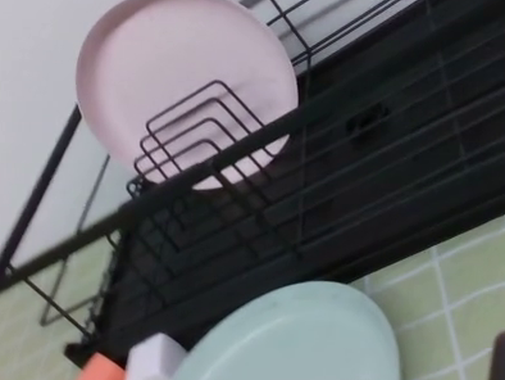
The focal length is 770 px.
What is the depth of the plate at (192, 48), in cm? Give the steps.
Physical size ≈ 17.6 cm
Edge pixels: (89, 124), (262, 24)
Size in pixels = √((262 − 89)² + (124 − 24)²) = 200 px
Depth = focal length × physical size ÷ size in pixels = 770 × 17.6 ÷ 200 = 67.8 cm
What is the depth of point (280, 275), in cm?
53.2
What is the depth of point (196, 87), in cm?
66.6
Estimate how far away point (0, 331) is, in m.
0.738
